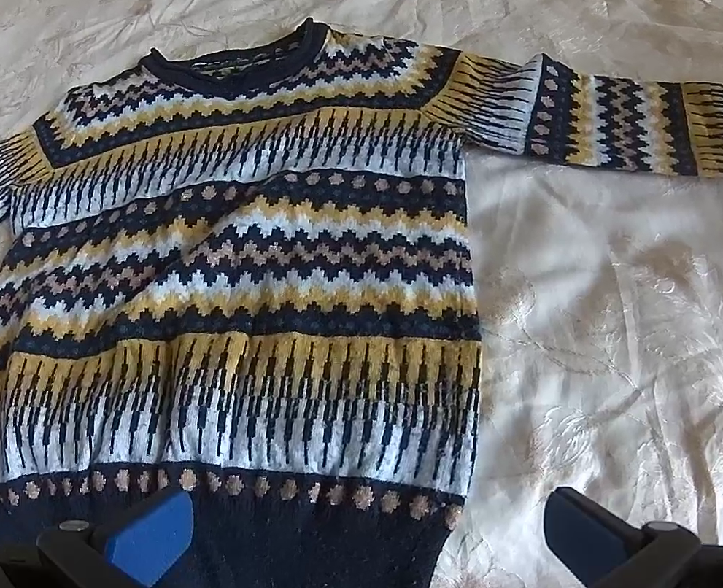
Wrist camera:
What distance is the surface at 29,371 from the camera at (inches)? 12.3 in.
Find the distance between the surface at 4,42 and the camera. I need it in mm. 638 mm.
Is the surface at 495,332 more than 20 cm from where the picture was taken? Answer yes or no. Yes.
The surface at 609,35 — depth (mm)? 510 mm.
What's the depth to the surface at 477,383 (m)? 0.309 m.
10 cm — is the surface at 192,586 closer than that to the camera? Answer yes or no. No.
